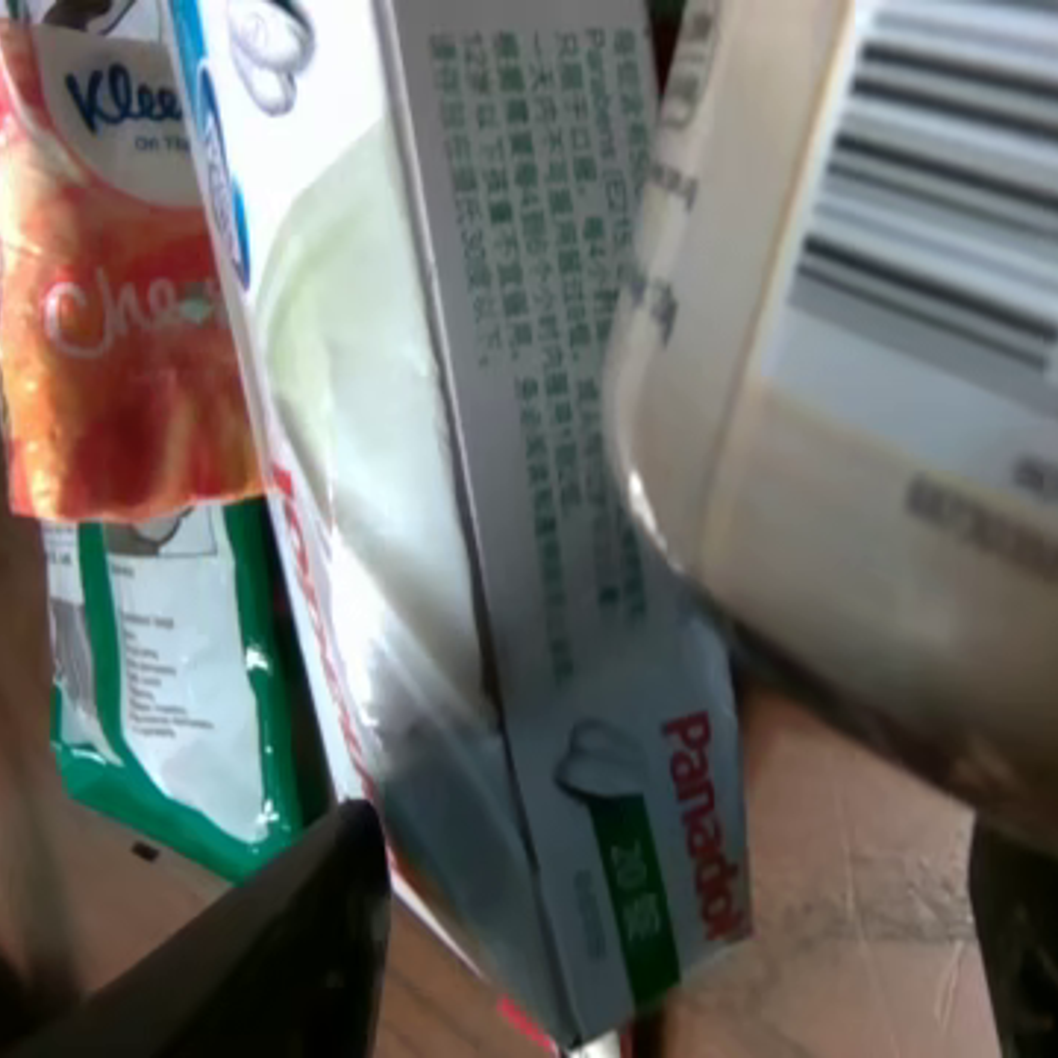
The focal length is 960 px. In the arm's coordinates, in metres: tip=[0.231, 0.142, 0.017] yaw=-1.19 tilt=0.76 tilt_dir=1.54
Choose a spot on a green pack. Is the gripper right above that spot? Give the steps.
Green pack: at (174, 747)
Where the gripper would land: (656, 875)
Offset right in the picture: about -0.164 m
Offset up in the picture: about -0.037 m (measured parallel to the ground, though from here the point appears above the landing spot)
Picture right, in the arm's axes = (cos(yaw), sin(yaw)) = (cos(-1.19), sin(-1.19)) = (0.372, -0.928)
Picture up, in the arm's axes = (-sin(yaw), cos(yaw)) = (0.928, 0.372)
Move = offset right * picture right + offset up * picture up = -0.164 * (0.372, -0.928) + (-0.037) * (0.928, 0.372) = (-0.095, 0.138) m
Target = tip + move = (0.231, 0.142) + (-0.095, 0.138) = (0.136, 0.280) m
Distance to move = sqrt((-0.095)^2 + 0.138^2) = 0.168 m
Lined up (within 0.02 m)? 0.168 >= 0.02, so no
